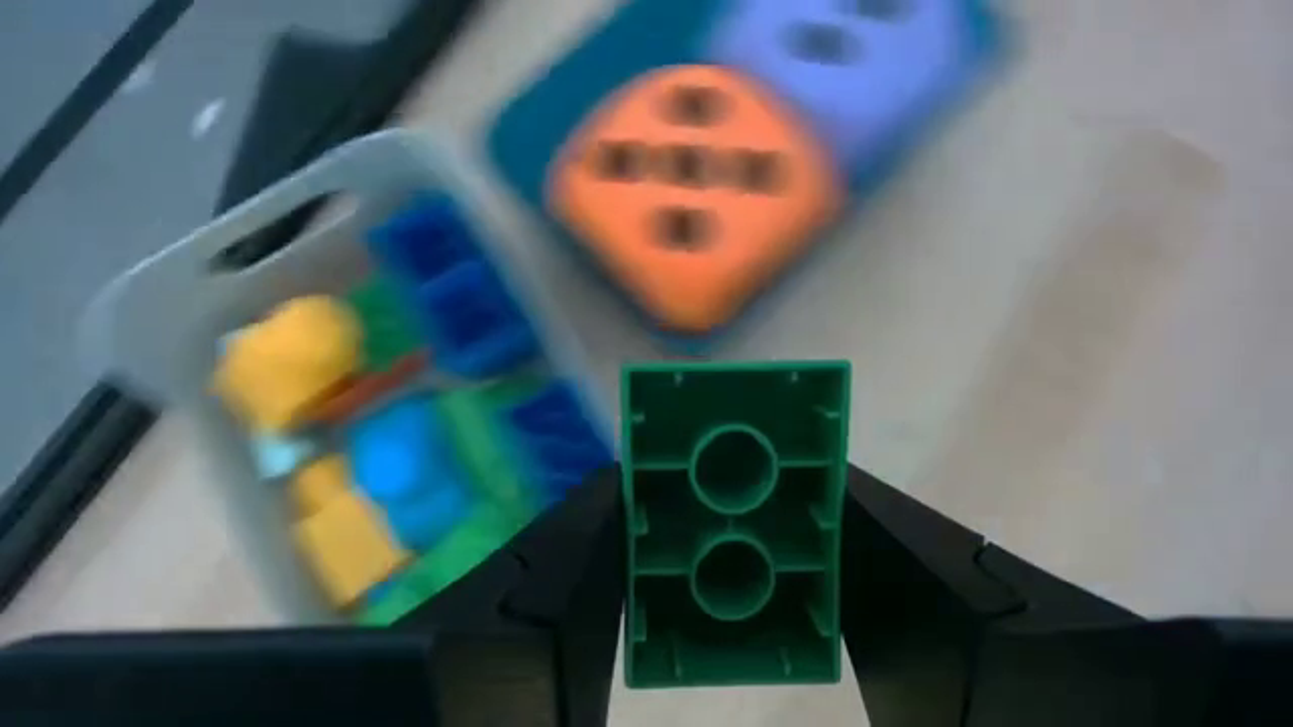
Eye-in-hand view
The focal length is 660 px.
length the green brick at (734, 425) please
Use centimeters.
about 4.3 centimeters
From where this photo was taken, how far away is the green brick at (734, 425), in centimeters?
about 8.4 centimeters
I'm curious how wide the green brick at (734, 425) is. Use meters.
about 0.028 meters
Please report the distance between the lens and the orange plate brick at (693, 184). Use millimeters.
about 224 millimeters
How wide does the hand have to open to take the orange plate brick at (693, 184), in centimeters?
about 8.5 centimeters
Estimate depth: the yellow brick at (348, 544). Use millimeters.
about 249 millimeters
